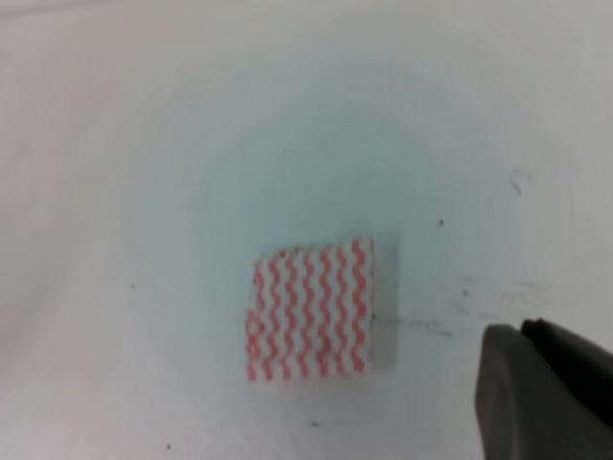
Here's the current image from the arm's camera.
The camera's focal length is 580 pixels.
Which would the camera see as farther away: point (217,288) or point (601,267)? point (217,288)
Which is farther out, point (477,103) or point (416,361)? point (477,103)
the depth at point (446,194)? 461 mm
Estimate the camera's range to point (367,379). 411 mm
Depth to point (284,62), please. 612 mm
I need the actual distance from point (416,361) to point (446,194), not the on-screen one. 139 mm
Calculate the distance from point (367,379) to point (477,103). 250 mm
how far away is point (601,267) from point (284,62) 371 mm
